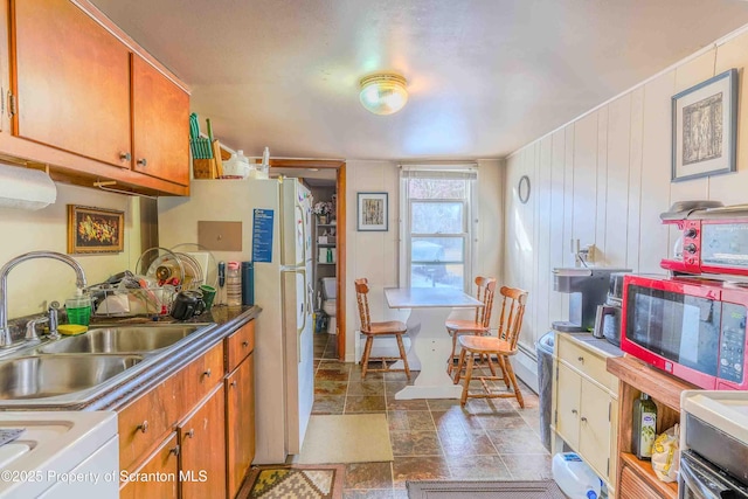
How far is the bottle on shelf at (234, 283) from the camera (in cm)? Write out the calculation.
Edges: (232, 261), (233, 306)
True size ≈ 24.7 cm
Size in the image = sqrt((233 - 232)^2 + (306 - 261)^2) = 45 px
Focal length ≈ 360 px
Depth = focal length * true size / size in the image = 360 * 24.7 / 45 = 197.6 cm
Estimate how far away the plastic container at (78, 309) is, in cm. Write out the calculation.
Edges: (78, 288), (78, 325)
True size ≈ 15.0 cm
Size in the image = 325 - 288 = 37 px
Depth = focal length * true size / size in the image = 360 * 15.0 / 37 = 145.9 cm
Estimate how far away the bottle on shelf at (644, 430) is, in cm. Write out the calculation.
Edges: (645, 393), (644, 459)
True size ≈ 26.2 cm
Size in the image = sqrt((645 - 644)^2 + (459 - 393)^2) = 66 px
Depth = focal length * true size / size in the image = 360 * 26.2 / 66 = 142.9 cm
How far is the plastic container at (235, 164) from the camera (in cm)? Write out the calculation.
Edges: (222, 166), (251, 166)
True size ≈ 17.6 cm
Size in the image = 251 - 222 = 29 px
Depth = focal length * true size / size in the image = 360 * 17.6 / 29 = 218.5 cm
